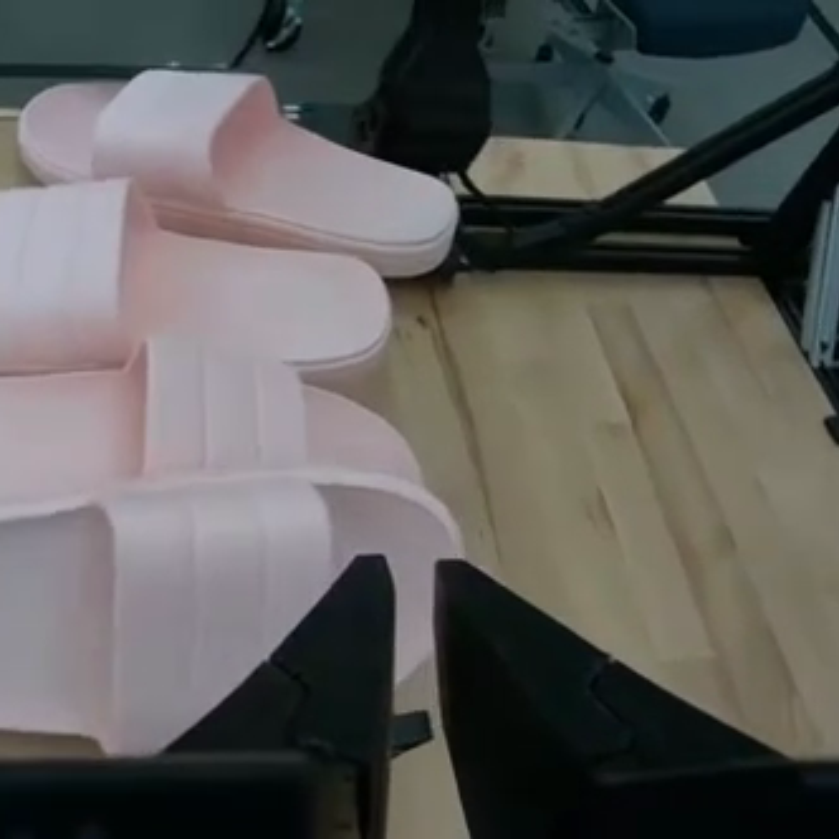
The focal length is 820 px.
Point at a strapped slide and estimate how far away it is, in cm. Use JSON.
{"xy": [246, 178], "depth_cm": 45.8}
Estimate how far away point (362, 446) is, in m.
0.374
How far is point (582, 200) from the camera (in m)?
0.747
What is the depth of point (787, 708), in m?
0.527
